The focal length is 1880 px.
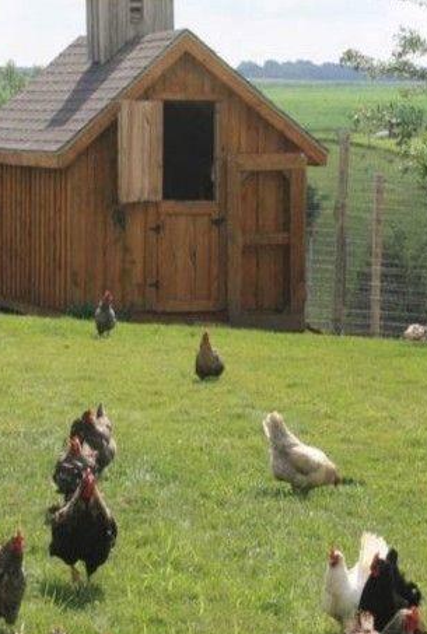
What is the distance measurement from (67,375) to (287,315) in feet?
36.4

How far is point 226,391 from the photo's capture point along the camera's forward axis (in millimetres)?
23063

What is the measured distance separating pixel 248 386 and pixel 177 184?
15.1m

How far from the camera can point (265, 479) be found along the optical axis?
1723 cm

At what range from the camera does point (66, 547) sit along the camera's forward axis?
12.9 m

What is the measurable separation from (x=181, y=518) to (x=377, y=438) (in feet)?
16.3

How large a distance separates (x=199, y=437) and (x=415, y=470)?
8.34 feet

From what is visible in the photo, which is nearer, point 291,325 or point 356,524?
point 356,524

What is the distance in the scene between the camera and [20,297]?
3511 cm

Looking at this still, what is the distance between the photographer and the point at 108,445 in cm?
1671

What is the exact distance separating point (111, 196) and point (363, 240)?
15538mm

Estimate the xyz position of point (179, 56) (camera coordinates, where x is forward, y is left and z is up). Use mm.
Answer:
(33138, 589, 4574)

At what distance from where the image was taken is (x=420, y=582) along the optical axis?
1353 centimetres

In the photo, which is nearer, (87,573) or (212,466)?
(87,573)

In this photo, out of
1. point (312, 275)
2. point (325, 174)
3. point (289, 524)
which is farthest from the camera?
point (325, 174)

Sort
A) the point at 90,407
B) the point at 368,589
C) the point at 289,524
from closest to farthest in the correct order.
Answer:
the point at 368,589
the point at 289,524
the point at 90,407

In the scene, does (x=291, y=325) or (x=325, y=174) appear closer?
(x=291, y=325)

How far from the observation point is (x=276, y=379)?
2429cm

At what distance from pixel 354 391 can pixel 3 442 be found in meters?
6.41

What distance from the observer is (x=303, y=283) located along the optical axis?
34.8m

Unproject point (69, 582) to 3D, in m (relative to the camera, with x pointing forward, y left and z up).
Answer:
(13.11, 1.01, -1.86)

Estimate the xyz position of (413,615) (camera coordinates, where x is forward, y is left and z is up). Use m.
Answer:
(10.35, -1.11, -1.65)

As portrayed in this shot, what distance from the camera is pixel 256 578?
1346 cm
